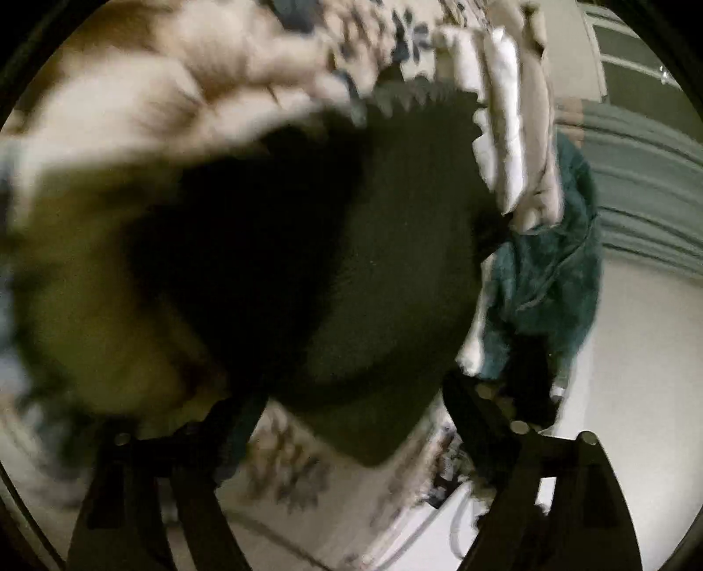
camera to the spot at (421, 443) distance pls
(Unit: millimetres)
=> 390
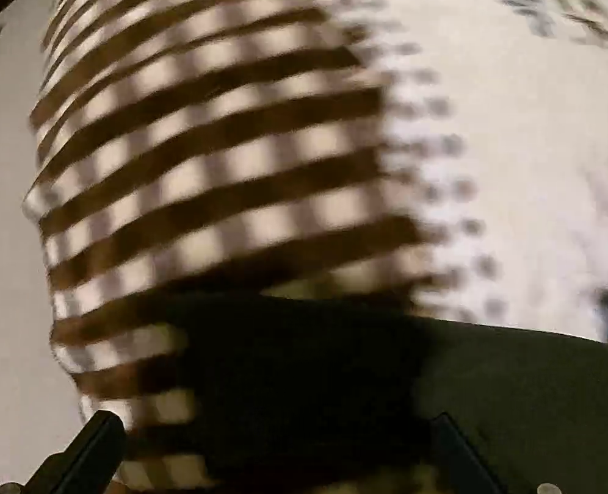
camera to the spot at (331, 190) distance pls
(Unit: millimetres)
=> 131
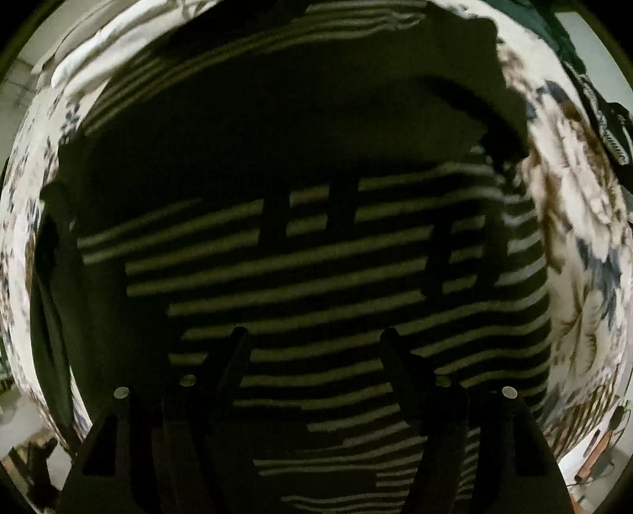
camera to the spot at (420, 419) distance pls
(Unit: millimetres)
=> 61
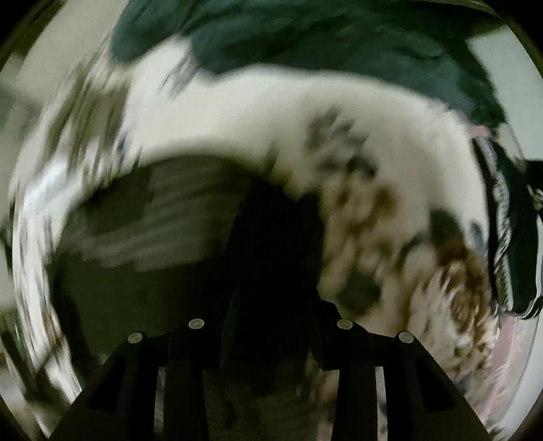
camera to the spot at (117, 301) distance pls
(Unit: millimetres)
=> 131
